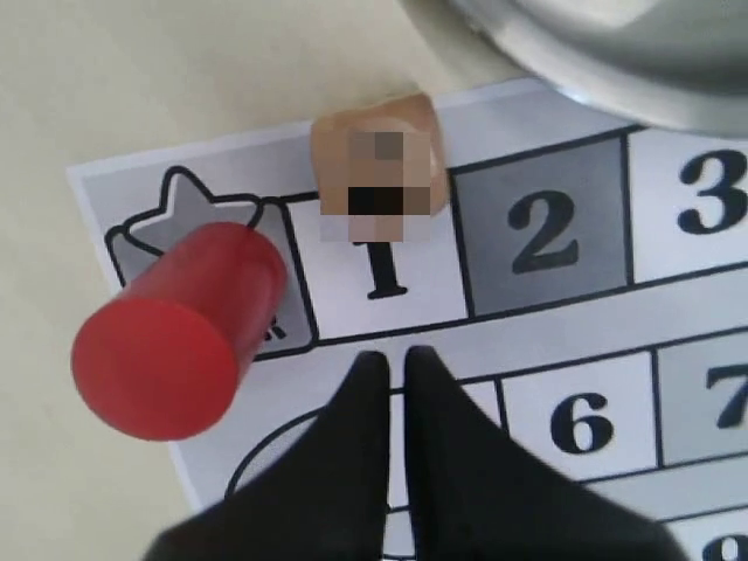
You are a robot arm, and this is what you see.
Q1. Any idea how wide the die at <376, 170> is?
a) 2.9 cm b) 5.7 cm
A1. a

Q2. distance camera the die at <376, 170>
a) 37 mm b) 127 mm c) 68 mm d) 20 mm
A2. b

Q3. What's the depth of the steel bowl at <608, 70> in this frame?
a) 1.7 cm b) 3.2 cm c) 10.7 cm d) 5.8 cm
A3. c

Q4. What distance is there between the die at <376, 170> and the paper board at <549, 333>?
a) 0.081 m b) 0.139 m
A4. a

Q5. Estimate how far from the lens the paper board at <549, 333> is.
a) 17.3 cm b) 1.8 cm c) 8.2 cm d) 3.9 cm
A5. a

